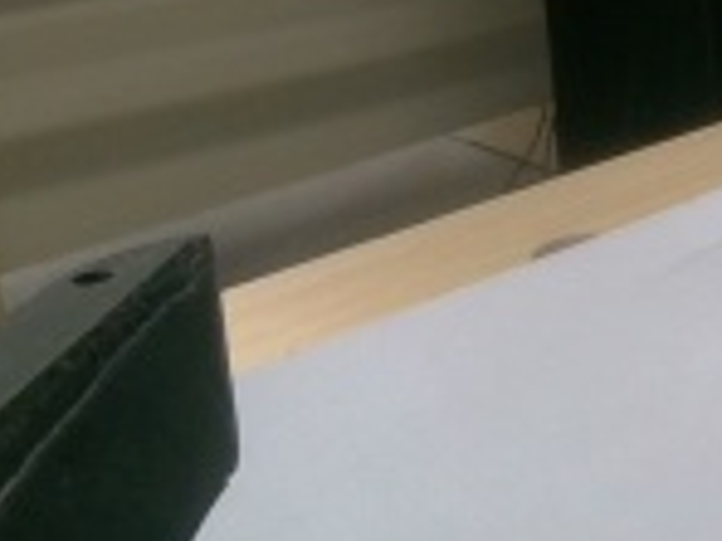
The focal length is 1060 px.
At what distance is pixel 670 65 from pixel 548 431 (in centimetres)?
117.8

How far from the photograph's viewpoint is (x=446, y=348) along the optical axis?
37.5 centimetres

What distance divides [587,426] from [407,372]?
0.223 feet

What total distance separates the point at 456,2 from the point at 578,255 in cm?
134.4

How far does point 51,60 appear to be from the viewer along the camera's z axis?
55.69 inches

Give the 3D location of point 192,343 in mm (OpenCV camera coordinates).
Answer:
(-13, 6, 93)

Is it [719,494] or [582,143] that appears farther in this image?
[582,143]

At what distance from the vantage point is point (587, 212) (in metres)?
0.511

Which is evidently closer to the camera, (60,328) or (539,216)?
(60,328)

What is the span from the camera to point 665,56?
138.4cm

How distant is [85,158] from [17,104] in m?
0.109

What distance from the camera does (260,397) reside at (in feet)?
1.182

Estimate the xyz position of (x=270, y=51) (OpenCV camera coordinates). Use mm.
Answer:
(-122, -315, 1561)

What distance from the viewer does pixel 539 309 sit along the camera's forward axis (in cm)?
39.0

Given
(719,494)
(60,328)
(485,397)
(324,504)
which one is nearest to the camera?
(60,328)

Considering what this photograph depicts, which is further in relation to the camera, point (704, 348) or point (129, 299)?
point (704, 348)

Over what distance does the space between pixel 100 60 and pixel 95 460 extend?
4.682 feet

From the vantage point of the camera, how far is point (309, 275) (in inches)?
19.02

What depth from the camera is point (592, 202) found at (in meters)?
0.523

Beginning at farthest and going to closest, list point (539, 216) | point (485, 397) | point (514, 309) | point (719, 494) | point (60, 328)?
point (539, 216) > point (514, 309) > point (485, 397) > point (719, 494) > point (60, 328)

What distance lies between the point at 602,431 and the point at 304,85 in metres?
1.346

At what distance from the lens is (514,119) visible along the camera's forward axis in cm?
189.0

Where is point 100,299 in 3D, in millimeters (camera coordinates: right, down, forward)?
(-19, 2, 87)
